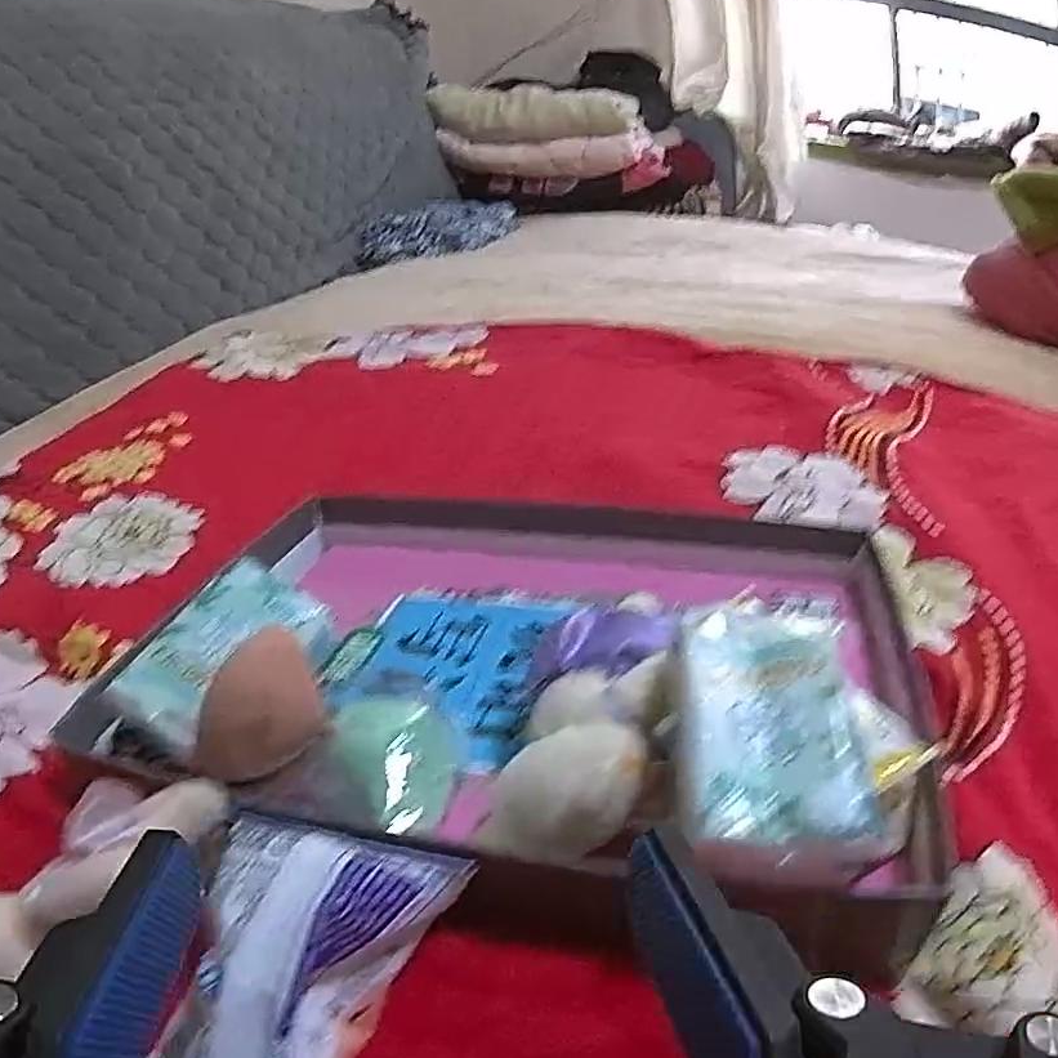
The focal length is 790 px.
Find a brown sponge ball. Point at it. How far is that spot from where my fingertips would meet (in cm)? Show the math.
Where the fingertips would meet: pixel (425, 853), depth ≈ 12.9 cm
Brown sponge ball: pixel (260, 706), depth ≈ 24.1 cm
Ahead = object depth - fingertip depth = 24.1 - 12.9 = 11.2 cm
Right of the fingertips ≈ -5.0 cm
Down from the fingertips ≈ -1.5 cm
Straight-line distance = √(ahead² + right² + down²) = √(11.2² + (-5.0)² + (-1.5)²) = 12.4 cm
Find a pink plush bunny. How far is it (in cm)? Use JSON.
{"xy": [14, 911], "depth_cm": 20.1}
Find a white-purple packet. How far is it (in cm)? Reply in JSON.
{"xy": [285, 972], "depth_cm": 18.1}
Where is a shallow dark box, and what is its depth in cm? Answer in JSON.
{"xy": [891, 621], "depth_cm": 28.7}
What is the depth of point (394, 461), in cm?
52.2
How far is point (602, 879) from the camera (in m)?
0.199
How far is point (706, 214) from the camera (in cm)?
186.8
